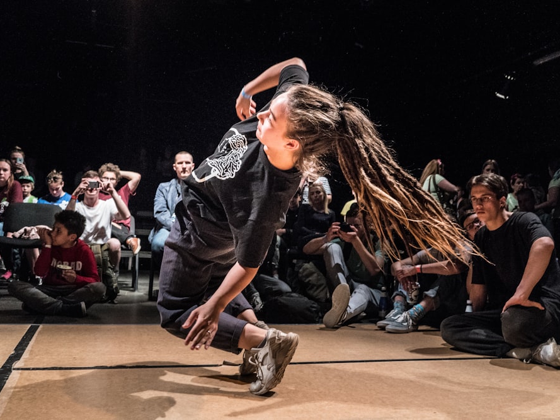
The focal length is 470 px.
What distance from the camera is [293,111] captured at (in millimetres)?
1390

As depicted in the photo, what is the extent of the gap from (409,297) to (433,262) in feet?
0.99

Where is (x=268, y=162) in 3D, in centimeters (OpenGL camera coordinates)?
(-4, 15, -147)

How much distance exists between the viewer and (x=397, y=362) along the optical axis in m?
2.25

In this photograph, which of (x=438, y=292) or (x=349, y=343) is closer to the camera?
(x=349, y=343)

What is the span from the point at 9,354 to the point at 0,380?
1.40 ft

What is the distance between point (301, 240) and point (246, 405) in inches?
98.3

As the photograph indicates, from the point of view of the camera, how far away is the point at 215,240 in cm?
165

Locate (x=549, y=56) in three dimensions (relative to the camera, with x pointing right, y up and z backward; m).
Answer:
(3.86, 2.19, -6.68)

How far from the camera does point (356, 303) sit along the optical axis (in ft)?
11.2

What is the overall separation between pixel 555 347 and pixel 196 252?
182 cm

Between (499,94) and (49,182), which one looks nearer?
(49,182)

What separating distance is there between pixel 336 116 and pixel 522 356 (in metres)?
1.78

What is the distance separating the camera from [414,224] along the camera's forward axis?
1.48 metres

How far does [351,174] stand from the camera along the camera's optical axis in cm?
140

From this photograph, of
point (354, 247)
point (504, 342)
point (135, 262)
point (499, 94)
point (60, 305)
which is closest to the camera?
point (504, 342)

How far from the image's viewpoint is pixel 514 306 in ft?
7.82

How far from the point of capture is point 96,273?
3.57 m

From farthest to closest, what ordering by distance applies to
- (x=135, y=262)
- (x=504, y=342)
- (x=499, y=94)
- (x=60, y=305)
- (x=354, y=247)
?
(x=499, y=94) > (x=135, y=262) > (x=354, y=247) > (x=60, y=305) > (x=504, y=342)

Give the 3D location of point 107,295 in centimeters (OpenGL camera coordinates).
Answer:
(-145, -72, -400)

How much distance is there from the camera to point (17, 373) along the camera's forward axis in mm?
1773

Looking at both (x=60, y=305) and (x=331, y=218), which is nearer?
(x=60, y=305)

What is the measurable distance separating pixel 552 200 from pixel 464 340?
10.1 ft
